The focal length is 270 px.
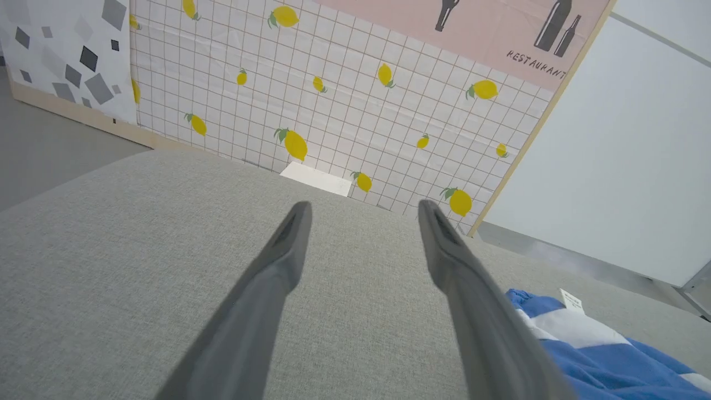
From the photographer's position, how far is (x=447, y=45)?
71.8 centimetres

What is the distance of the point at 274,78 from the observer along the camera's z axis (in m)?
0.81

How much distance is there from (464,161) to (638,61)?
633 millimetres

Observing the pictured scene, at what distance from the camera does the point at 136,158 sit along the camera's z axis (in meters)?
0.38

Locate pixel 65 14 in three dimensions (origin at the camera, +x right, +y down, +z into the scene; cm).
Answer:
(-91.3, -54.9, 79.0)

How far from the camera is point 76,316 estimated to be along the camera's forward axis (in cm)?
17.4

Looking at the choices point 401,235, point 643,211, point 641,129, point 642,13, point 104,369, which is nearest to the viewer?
point 104,369

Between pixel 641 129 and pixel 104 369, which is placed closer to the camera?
pixel 104 369

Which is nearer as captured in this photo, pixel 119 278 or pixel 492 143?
pixel 119 278

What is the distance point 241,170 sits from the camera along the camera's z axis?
0.40 meters

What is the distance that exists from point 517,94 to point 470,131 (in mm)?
156

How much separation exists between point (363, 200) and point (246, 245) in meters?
0.71

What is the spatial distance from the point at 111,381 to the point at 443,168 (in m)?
0.86

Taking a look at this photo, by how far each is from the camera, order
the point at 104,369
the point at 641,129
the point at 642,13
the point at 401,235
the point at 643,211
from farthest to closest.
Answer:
the point at 643,211 → the point at 641,129 → the point at 642,13 → the point at 401,235 → the point at 104,369

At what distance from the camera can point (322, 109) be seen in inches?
32.96

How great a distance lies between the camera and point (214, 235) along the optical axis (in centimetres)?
27.0

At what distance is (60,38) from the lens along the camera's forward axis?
83.0 cm

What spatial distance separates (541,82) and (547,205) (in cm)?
55.2

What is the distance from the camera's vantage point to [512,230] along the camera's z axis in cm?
113.4

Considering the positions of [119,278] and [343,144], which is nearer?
[119,278]

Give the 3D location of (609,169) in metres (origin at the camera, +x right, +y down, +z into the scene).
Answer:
(0.943, -0.069, 0.959)

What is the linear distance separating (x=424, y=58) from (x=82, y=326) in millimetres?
818

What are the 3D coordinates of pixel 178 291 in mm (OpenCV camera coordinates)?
(-139, 82, 209)
